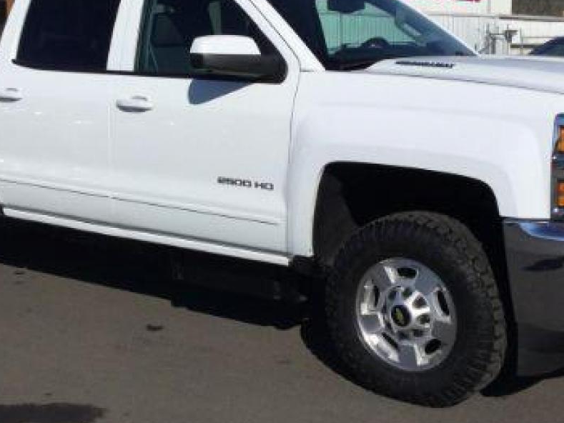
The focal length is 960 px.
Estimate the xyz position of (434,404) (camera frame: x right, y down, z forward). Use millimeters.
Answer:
(681, 860, 4346)

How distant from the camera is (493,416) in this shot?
432cm

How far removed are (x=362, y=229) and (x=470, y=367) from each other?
2.60 feet

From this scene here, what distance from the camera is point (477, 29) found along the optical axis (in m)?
28.7

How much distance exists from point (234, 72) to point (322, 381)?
5.10 ft

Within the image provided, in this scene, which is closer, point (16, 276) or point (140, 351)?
point (140, 351)

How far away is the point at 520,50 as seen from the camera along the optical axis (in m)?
25.7

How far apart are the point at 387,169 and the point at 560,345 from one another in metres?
1.07

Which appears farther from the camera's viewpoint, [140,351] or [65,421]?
[140,351]

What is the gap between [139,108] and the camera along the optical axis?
5085mm

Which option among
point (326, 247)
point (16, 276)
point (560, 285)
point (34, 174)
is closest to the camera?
point (560, 285)

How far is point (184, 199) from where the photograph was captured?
196 inches

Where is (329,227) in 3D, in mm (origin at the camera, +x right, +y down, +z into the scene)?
(227, 77, 4645)

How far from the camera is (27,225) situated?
600 cm

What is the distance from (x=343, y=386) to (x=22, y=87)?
2.61 m

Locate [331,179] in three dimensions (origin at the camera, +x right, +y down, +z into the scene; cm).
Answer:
(23, -15, 452)

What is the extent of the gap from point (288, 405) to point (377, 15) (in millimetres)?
2307

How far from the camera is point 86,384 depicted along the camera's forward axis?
4684 mm

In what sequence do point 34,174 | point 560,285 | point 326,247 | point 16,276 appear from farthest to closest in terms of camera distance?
1. point 16,276
2. point 34,174
3. point 326,247
4. point 560,285

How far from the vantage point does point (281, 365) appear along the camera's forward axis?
16.2ft

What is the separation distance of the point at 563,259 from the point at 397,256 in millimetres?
797

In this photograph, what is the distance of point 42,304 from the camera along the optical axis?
6044 mm

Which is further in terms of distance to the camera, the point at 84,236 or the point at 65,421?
the point at 84,236
